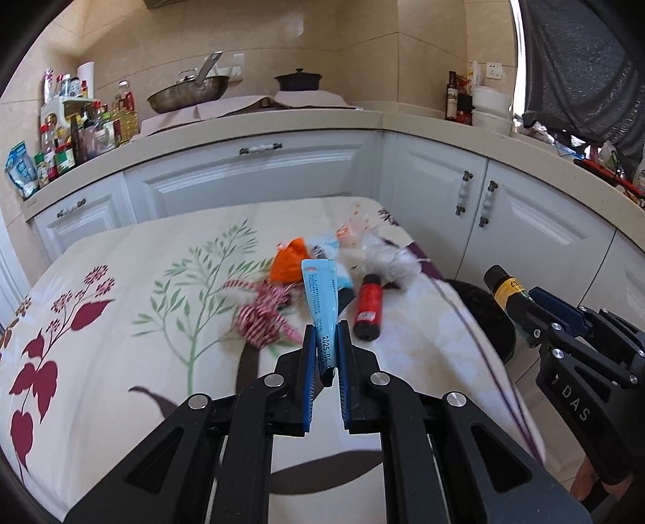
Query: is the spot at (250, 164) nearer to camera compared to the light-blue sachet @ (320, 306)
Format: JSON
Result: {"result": false}
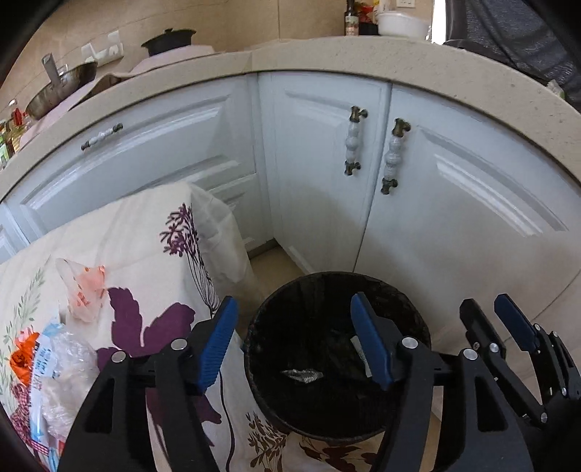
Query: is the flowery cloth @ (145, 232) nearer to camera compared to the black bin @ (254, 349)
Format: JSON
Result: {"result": true}
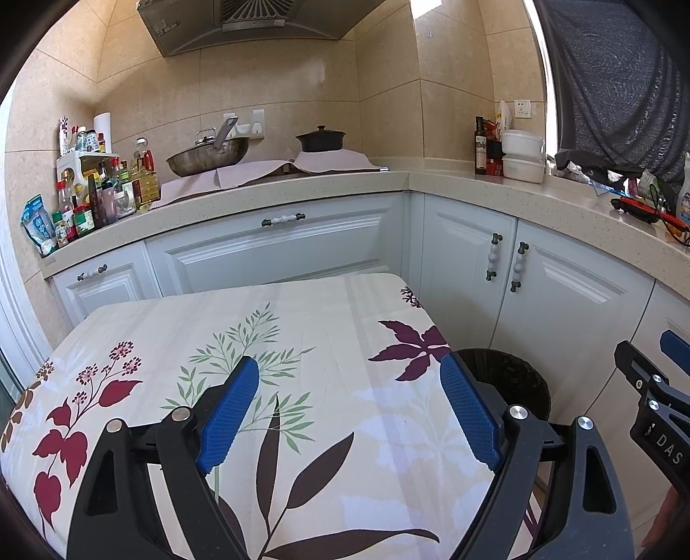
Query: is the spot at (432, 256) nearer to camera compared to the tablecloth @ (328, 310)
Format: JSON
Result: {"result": false}
